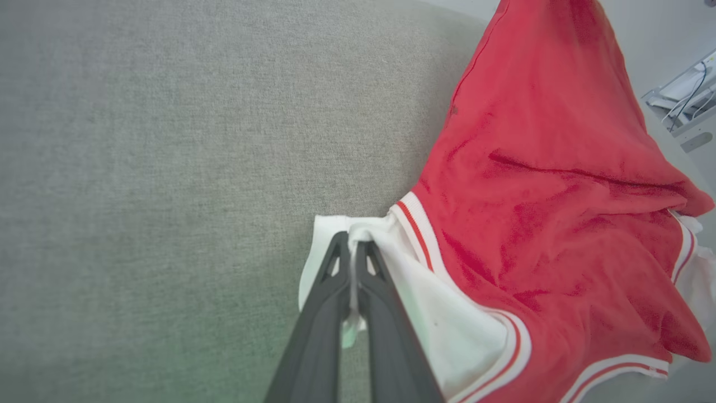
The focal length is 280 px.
Of point (441,81) and point (232,136), is the latter farther from the camera?
nope
Of point (469,163) and point (466,30), is the latter farther from the camera?
yep
Of point (346,15) and point (100,190), is the latter farther from the camera?
nope
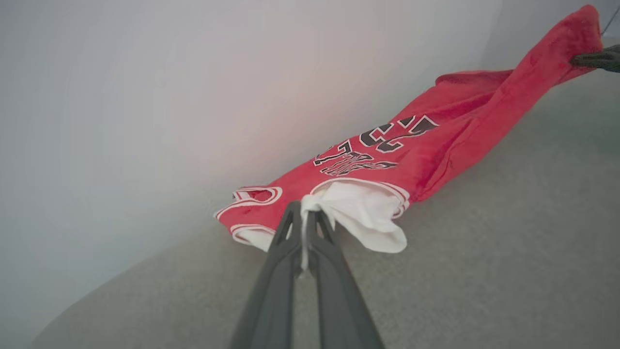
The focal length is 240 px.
Of point (136,180) and point (99,59), is the latter farther from the camera?
nope
Of point (185,250) and point (114,21), is the latter farther from the camera?
nope
Of point (478,188) and point (207,67), is the latter farther from the camera?
yep
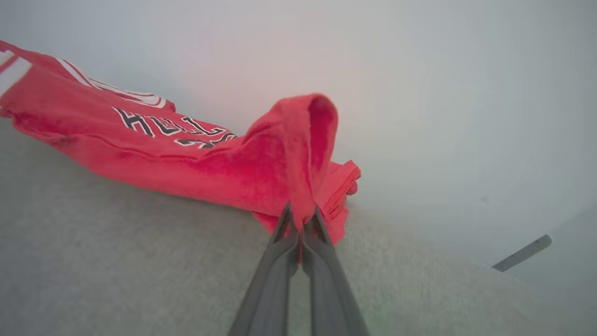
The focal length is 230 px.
Of point (338,59) and point (71,257), is the latter farther from the camera?
nope
Of point (494,127) and point (48,289), is the latter farther from the camera?
nope
